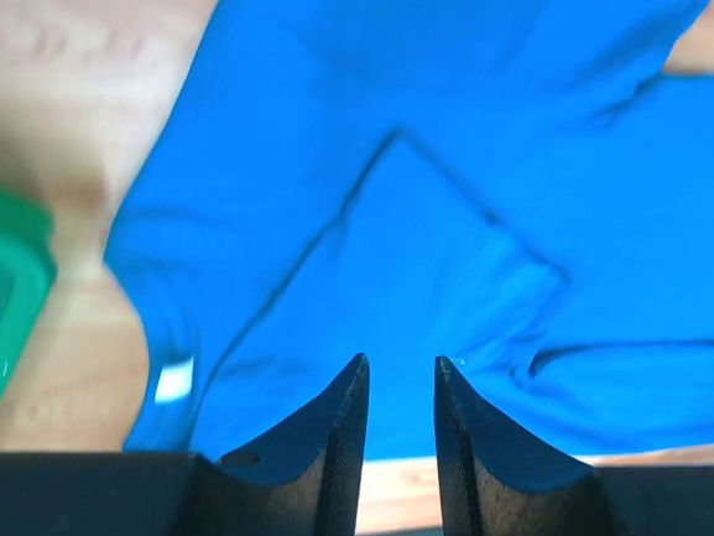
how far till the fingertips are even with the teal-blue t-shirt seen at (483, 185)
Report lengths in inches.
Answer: approx. 5.9 in
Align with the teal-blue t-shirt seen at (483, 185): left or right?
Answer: right
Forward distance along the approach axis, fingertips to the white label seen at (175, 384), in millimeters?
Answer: approx. 72 mm
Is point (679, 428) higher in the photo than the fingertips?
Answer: no
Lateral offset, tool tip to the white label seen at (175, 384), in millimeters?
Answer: 141 mm to the left
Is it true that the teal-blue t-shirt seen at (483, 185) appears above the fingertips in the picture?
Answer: yes
